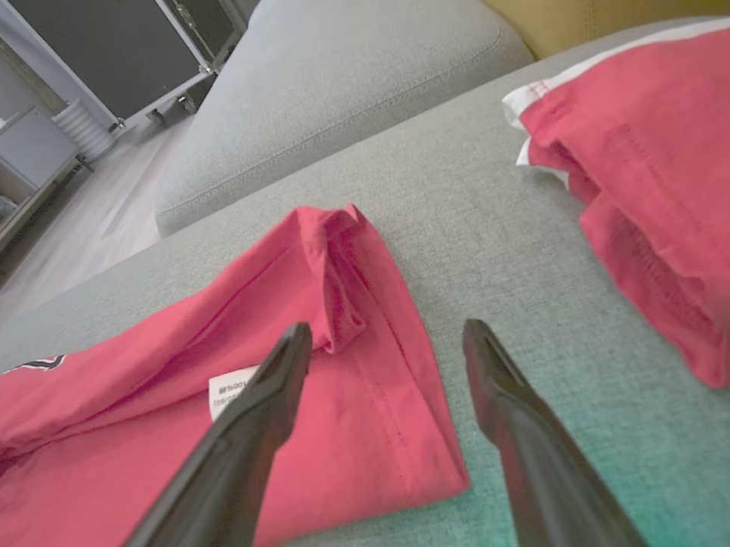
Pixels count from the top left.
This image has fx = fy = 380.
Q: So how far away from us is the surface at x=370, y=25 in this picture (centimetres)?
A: 55.4 centimetres
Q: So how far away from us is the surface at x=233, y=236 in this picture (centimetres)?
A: 27.7 centimetres
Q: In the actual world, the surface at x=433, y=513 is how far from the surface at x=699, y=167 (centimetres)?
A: 12.6 centimetres
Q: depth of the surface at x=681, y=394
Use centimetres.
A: 9.9 centimetres
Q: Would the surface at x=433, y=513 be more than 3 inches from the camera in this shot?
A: yes
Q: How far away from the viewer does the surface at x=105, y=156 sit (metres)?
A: 2.823 metres
